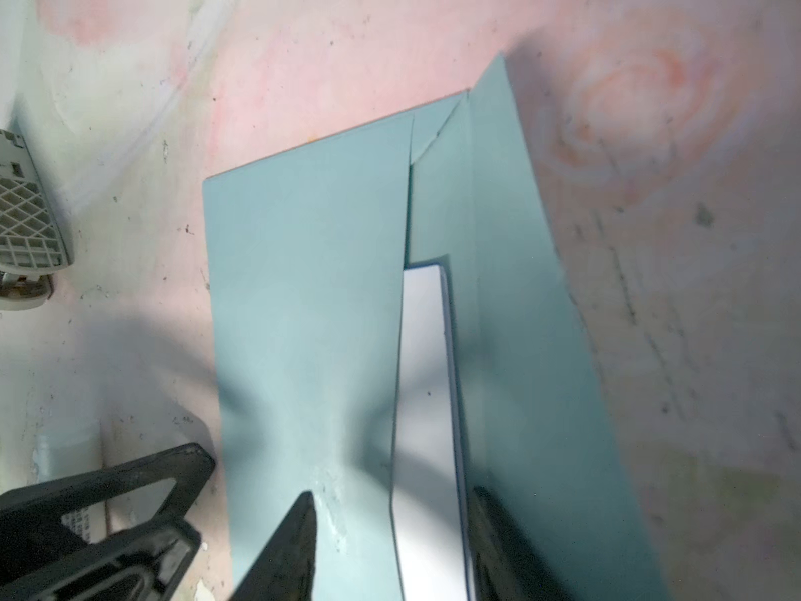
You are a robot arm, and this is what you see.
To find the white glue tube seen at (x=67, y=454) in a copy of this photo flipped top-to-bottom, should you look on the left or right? left
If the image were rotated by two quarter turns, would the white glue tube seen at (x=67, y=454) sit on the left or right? right
